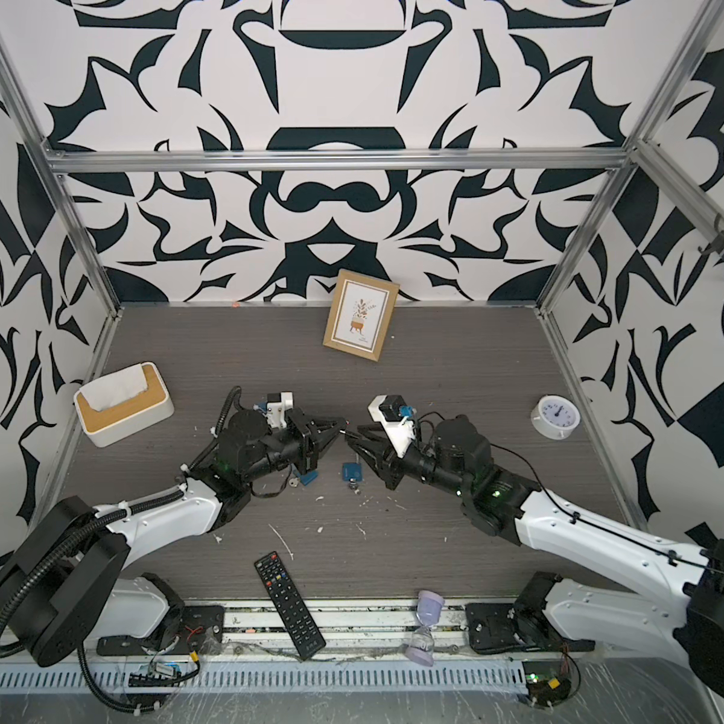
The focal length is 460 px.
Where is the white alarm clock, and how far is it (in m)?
(554, 415), 1.001 m
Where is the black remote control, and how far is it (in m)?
(291, 607), 0.765 m
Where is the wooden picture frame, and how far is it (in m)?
(361, 309), 1.090 m
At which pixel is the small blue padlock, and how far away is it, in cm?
(350, 470), 92.9 cm
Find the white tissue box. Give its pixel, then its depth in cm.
(119, 406), 97.2 cm
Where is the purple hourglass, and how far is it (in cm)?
(429, 603), 75.5 cm
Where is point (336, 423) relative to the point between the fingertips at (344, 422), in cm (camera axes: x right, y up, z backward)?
-1.3, -0.1, 0.5
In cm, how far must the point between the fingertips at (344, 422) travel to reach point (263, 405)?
14.3
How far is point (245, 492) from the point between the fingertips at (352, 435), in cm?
21.0
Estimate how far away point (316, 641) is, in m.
0.731
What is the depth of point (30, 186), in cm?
94.3
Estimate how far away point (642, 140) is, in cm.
90.7
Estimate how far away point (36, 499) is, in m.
0.942
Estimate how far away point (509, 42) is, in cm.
80.7
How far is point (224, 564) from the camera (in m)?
0.840
